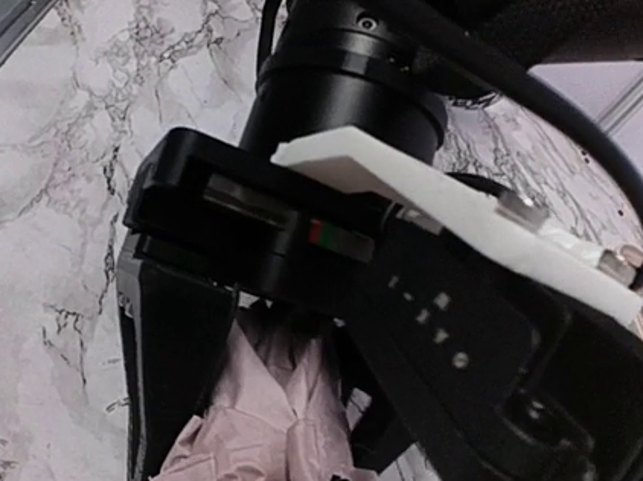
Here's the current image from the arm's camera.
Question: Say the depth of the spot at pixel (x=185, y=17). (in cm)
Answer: It's 32.9 cm away.

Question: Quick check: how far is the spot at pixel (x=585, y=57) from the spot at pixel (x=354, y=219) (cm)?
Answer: Best guess: 7.4 cm.

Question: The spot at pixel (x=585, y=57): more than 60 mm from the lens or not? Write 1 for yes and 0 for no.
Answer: 1

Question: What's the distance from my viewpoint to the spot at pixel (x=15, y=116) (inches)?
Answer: Depth: 7.9 in.

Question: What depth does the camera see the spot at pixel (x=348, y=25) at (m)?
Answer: Roughly 0.131 m.

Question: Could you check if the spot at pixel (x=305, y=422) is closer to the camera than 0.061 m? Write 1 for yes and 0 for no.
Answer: 0

